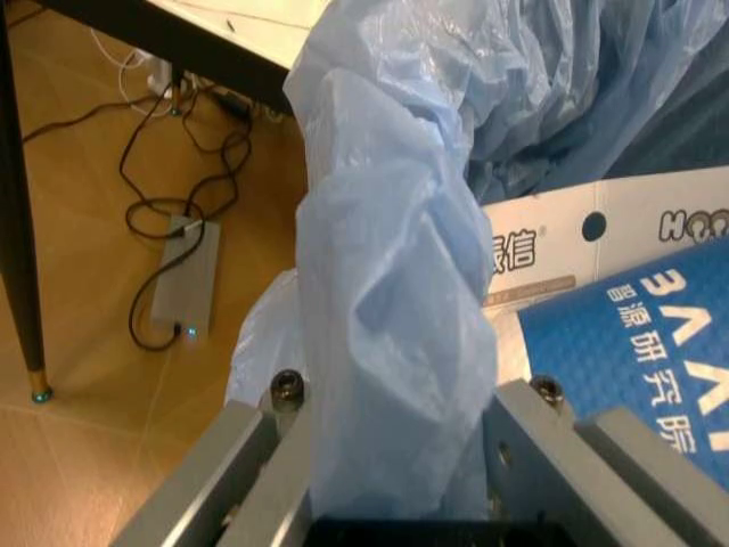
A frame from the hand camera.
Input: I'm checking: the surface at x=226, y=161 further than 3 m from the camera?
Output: nope
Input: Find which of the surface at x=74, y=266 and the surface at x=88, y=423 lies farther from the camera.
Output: the surface at x=74, y=266
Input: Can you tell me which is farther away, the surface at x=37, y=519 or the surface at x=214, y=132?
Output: the surface at x=214, y=132
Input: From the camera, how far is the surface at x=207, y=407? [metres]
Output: 0.898 m
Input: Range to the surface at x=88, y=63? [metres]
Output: 1.197 m
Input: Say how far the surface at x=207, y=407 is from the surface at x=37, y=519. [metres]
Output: 0.332 m
